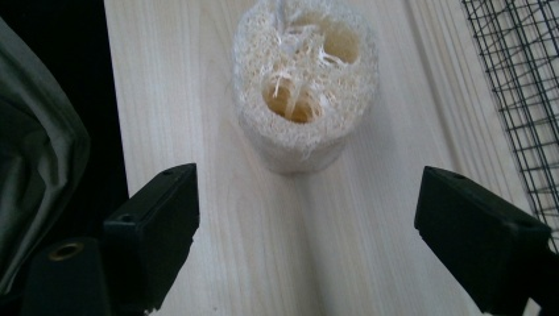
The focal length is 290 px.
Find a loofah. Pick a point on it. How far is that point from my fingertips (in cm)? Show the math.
Where the fingertips would meet: at (301, 174), depth ≈ 11.2 cm
Loofah: at (305, 55), depth ≈ 10.9 cm
Forward = object depth - fingertip depth = 10.9 - 11.2 = -0.3 cm
Right of the fingertips ≈ 0.1 cm
Down from the fingertips ≈ -4.5 cm
Total distance = sqrt(forward^2 + right^2 + down^2) = sqrt((-0.3)^2 + 0.1^2 + (-4.5)^2) = 4.5 cm
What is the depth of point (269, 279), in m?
0.174
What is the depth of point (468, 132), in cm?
18.4
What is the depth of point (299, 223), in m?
0.179
